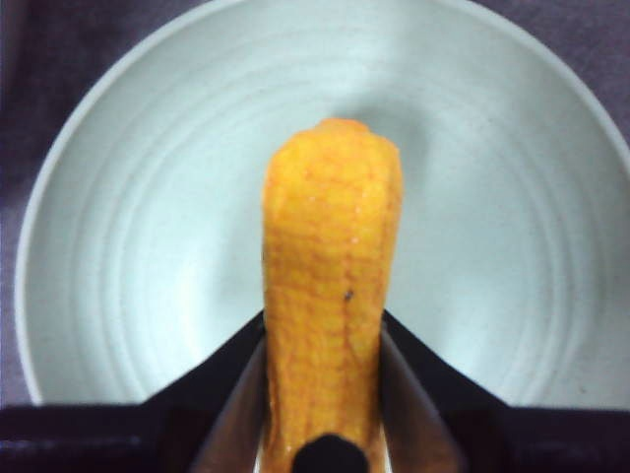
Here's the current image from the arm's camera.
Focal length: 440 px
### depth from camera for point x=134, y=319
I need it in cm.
Looks like 16.3 cm.

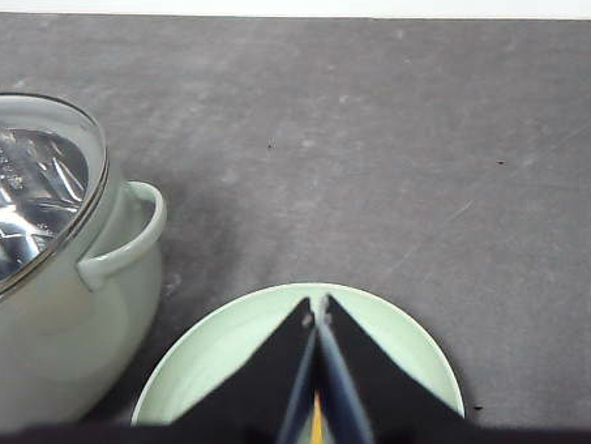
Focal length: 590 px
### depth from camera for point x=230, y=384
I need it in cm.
Looks like 9.1 cm.

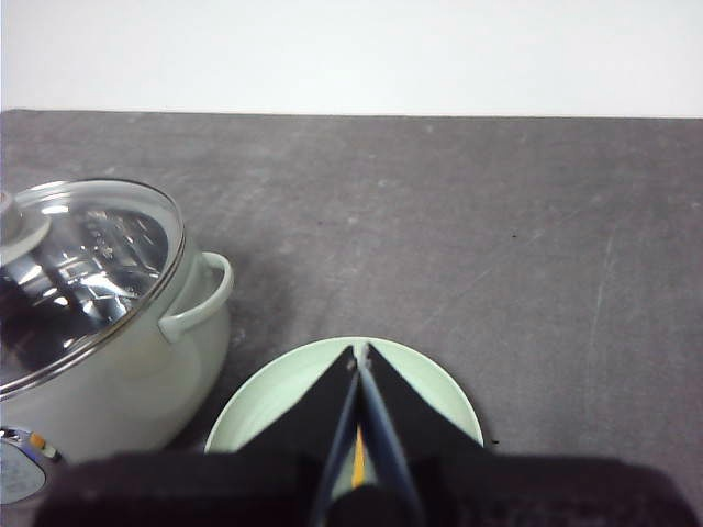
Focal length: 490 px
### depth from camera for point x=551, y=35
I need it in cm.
Looks like 66.4 cm.

